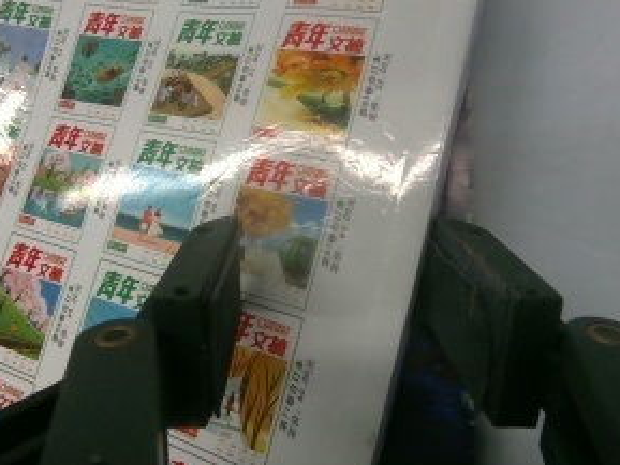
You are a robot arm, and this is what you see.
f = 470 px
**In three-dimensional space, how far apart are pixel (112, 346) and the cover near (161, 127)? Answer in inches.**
~2.6 inches

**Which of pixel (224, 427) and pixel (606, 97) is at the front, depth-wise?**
pixel (224, 427)

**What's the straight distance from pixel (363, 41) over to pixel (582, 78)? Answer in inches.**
~2.9 inches

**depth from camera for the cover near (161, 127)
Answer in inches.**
~4.4 inches

